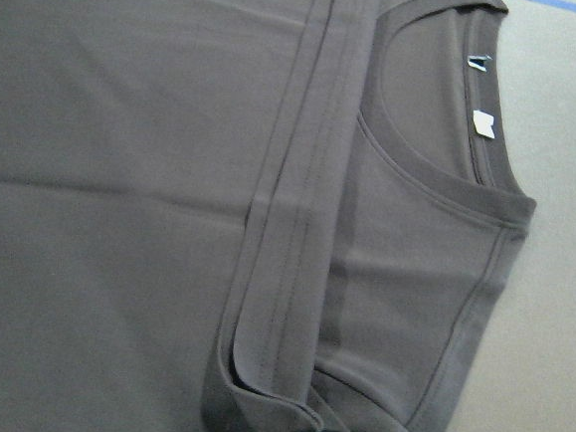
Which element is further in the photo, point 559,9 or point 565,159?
point 559,9

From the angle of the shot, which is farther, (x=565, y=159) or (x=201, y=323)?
(x=565, y=159)

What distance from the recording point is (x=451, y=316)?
218 millimetres

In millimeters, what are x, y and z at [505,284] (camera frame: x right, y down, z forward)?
(108, 34, 230)

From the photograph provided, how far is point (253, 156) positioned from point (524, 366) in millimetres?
164

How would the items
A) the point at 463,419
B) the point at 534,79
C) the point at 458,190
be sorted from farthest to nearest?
the point at 534,79
the point at 458,190
the point at 463,419

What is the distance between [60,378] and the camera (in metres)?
0.173

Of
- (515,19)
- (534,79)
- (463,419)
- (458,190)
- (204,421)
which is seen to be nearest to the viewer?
(204,421)

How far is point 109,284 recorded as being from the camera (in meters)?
0.196

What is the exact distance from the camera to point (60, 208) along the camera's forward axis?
21.6cm

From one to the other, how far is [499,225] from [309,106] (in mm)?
121

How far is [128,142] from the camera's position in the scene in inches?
9.22

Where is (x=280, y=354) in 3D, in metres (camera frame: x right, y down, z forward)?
(-0.003, 0.055, 0.183)

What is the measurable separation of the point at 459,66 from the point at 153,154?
0.654 ft

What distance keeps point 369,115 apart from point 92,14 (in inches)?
6.89

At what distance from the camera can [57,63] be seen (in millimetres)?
250

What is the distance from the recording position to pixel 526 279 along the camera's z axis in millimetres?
233

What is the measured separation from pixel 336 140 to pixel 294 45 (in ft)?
0.242

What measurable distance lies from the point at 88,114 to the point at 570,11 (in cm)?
34.0

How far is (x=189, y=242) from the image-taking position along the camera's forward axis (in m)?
0.215

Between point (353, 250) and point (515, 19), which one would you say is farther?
point (515, 19)

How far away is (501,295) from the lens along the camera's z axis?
228mm

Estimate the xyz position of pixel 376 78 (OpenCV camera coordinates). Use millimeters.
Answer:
(54, -85, 283)
